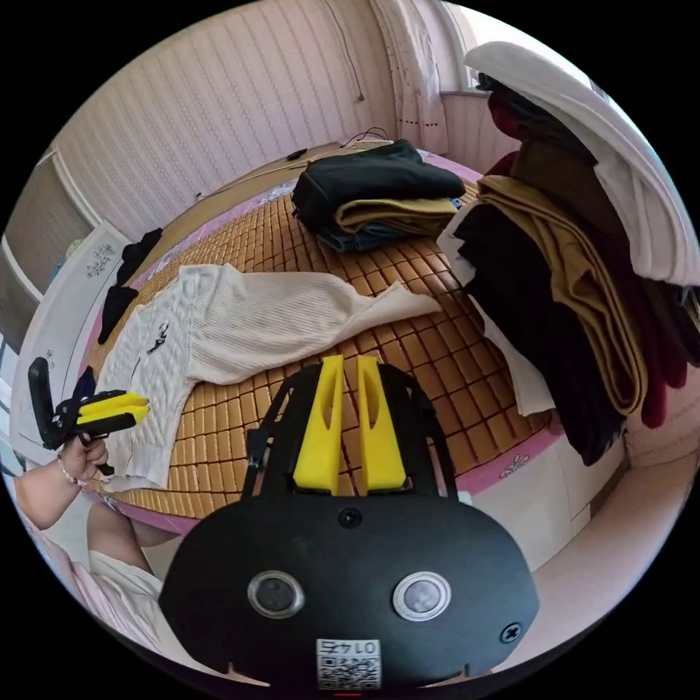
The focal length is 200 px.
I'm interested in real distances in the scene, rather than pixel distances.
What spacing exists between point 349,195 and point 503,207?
0.20m

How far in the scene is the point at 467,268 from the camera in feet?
0.59

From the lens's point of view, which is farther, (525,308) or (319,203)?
(319,203)

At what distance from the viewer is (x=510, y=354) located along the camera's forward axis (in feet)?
0.53

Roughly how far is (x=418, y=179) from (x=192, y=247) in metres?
0.78

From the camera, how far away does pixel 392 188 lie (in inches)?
9.31

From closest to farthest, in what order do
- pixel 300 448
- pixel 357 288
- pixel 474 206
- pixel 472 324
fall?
pixel 300 448 < pixel 474 206 < pixel 472 324 < pixel 357 288

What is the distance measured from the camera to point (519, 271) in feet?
0.41

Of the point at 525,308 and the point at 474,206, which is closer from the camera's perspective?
the point at 525,308

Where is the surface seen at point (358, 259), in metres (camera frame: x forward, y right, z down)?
(0.318, 0.011, -0.164)

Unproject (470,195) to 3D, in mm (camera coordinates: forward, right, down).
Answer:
(376, 309, -422)

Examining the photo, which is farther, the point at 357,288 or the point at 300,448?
the point at 357,288

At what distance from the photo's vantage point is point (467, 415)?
19.0 centimetres

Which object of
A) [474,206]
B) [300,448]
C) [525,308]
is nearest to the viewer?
[300,448]

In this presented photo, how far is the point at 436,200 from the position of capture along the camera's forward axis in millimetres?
270

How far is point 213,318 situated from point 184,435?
8.06 inches

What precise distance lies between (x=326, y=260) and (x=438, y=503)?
362 mm

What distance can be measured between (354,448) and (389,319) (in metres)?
0.16

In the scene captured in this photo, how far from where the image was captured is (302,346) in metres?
0.25

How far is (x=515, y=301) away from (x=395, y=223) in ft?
0.75

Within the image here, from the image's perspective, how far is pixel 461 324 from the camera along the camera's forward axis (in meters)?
0.23

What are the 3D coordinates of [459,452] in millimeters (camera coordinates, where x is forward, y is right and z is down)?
(177, 109, 95)

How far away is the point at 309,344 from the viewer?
252 millimetres
